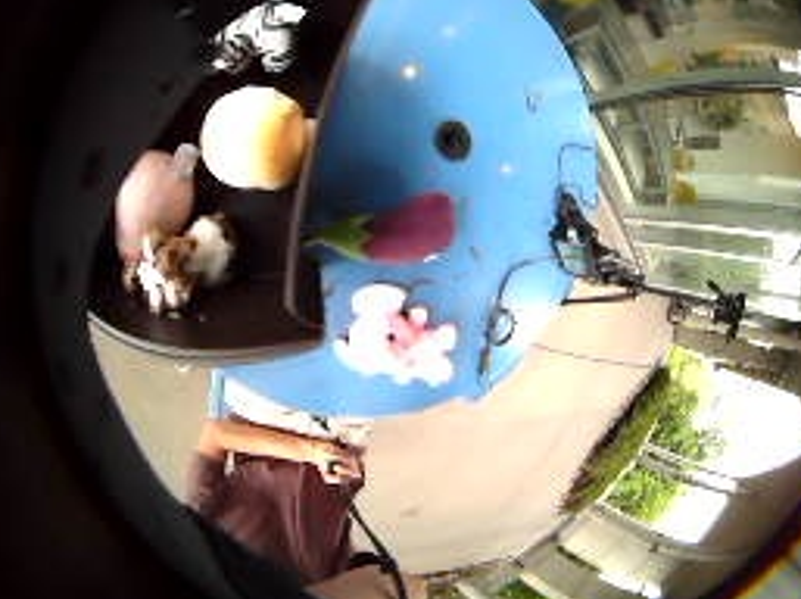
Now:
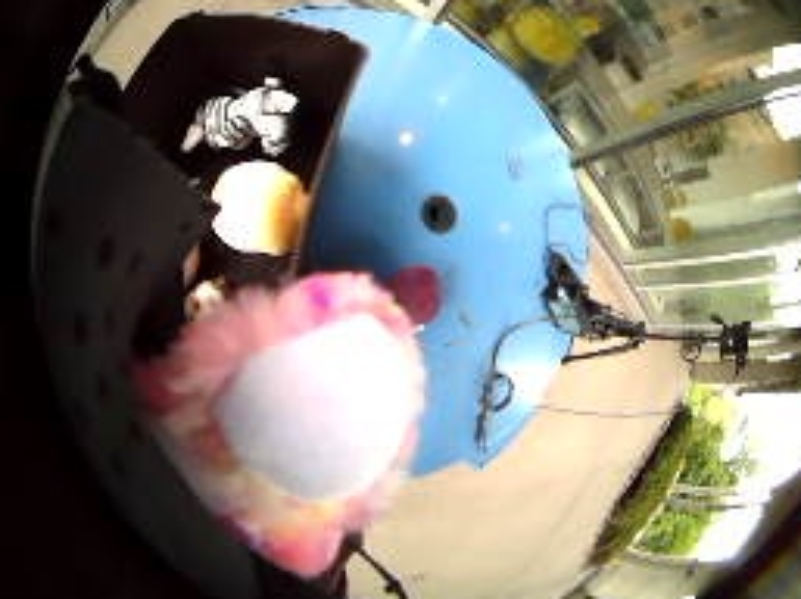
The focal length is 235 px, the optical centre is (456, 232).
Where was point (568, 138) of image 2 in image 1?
[586, 81]
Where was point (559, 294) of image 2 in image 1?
[569, 235]
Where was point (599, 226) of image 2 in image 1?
[605, 174]
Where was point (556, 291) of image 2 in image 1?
[566, 231]
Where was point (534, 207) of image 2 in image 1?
[550, 143]
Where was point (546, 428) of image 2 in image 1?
[540, 368]
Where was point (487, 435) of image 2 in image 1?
[489, 369]
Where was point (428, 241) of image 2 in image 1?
[441, 168]
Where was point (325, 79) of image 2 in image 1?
out of view
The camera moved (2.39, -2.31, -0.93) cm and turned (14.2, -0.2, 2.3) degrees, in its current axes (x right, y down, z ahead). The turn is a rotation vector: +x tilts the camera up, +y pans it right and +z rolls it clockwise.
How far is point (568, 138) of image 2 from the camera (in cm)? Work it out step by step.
In image 1: (586, 81)
Lens distortion: too large to triangulate
Depth by eye ≈ 149.0 cm
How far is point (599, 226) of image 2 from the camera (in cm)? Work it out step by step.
In image 1: (605, 174)
Lens distortion: too large to triangulate
Depth by eye ≈ 174.8 cm
